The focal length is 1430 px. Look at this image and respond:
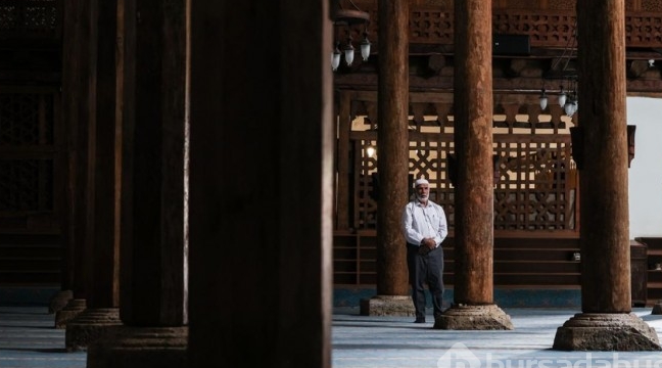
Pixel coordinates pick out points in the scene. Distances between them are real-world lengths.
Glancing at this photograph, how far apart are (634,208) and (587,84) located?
12604mm

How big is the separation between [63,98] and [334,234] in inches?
170

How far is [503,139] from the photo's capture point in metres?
21.6

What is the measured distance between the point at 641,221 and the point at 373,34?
208 inches

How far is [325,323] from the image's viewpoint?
4006 mm

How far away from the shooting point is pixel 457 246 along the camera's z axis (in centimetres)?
1300

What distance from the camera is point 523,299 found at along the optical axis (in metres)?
21.1

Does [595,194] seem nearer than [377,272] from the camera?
Yes

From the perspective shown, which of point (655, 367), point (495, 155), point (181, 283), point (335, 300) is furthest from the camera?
point (335, 300)

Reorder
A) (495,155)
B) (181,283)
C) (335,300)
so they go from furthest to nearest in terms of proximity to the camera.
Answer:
1. (335,300)
2. (495,155)
3. (181,283)

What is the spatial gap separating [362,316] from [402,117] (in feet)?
7.78

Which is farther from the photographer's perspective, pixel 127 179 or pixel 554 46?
pixel 554 46

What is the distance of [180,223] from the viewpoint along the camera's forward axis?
6732 millimetres

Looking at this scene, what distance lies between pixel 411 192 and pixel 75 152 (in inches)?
206

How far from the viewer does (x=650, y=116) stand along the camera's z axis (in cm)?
2237

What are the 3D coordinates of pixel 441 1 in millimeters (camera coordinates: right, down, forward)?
(1713, -2818, 22136)

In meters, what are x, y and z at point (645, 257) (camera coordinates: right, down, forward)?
(4.42, 1.03, 20.12)

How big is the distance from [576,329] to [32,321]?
7.00 m

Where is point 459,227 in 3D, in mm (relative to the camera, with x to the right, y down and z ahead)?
(1162, 394, 12971)

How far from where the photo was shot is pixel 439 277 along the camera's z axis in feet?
47.4

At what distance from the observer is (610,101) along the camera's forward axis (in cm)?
997

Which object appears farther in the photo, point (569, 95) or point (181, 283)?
point (569, 95)

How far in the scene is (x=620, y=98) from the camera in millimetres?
10013
